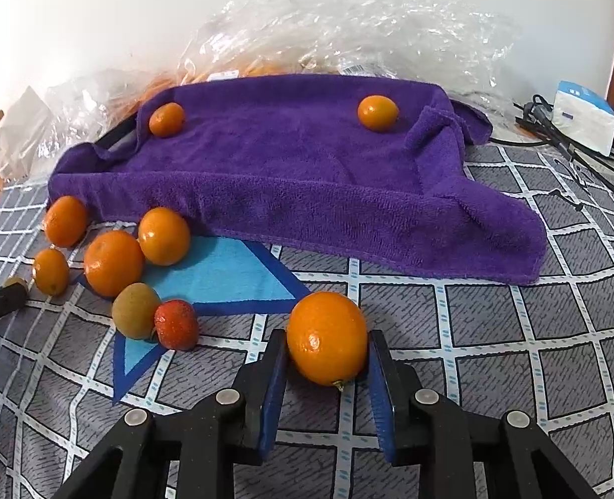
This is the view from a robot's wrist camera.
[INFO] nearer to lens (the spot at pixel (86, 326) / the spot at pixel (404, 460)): spot at pixel (404, 460)
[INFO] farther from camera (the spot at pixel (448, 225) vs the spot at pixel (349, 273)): spot at pixel (349, 273)
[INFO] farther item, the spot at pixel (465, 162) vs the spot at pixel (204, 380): spot at pixel (465, 162)
